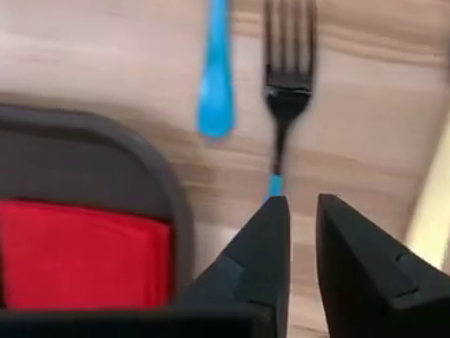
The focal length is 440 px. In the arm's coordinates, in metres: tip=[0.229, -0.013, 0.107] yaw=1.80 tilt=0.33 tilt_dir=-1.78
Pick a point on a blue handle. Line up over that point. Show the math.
Blue handle: at (216, 117)
Spot straight below the gripper: (347, 124)
Offset right in the picture ~ -0.066 m
Offset up in the picture ~ 0.002 m
Picture right, in the arm's axes = (cos(yaw), sin(yaw)) = (cos(1.80), sin(1.80)) = (-0.227, 0.974)
Picture up, in the arm's axes = (-sin(yaw), cos(yaw)) = (-0.974, -0.227)
Move = offset right * picture right + offset up * picture up = -0.066 * (-0.227, 0.974) + 0.002 * (-0.974, -0.227) = (0.013, -0.065) m
Target = tip + move = (0.229, -0.013) + (0.013, -0.065) = (0.242, -0.078) m
Length of the move = sqrt(0.013**2 + (-0.065)**2) = 0.066 m
Lined up before the move (within 0.02 m)? 0.066 >= 0.02, so no
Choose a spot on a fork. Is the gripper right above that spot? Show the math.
Fork: at (290, 51)
Spot straight below the gripper: (347, 124)
Offset right in the picture ~ -0.029 m
Offset up in the picture ~ 0.035 m
Picture right, in the arm's axes = (cos(yaw), sin(yaw)) = (cos(1.80), sin(1.80)) = (-0.227, 0.974)
Picture up, in the arm's axes = (-sin(yaw), cos(yaw)) = (-0.974, -0.227)
Move = offset right * picture right + offset up * picture up = -0.029 * (-0.227, 0.974) + 0.035 * (-0.974, -0.227) = (-0.028, -0.036) m
Target = tip + move = (0.229, -0.013) + (-0.028, -0.036) = (0.201, -0.049) m
Length of the move = sqrt((-0.028)**2 + (-0.036)**2) = 0.046 m
Lined up (within 0.02 m)? 0.046 >= 0.02, so no
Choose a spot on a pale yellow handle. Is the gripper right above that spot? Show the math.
Pale yellow handle: at (430, 231)
Spot straight below the gripper: (347, 124)
Offset right in the picture ~ 0.042 m
Offset up in the picture ~ -0.048 m
Picture right, in the arm's axes = (cos(yaw), sin(yaw)) = (cos(1.80), sin(1.80)) = (-0.227, 0.974)
Picture up, in the arm's axes = (-sin(yaw), cos(yaw)) = (-0.974, -0.227)
Move = offset right * picture right + offset up * picture up = 0.042 * (-0.227, 0.974) + (-0.048) * (-0.974, -0.227) = (0.037, 0.052) m
Target = tip + move = (0.229, -0.013) + (0.037, 0.052) = (0.266, 0.039) m
Length of the move = sqrt(0.037**2 + 0.052**2) = 0.064 m
Lined up (within 0.02 m)? 0.064 >= 0.02, so no
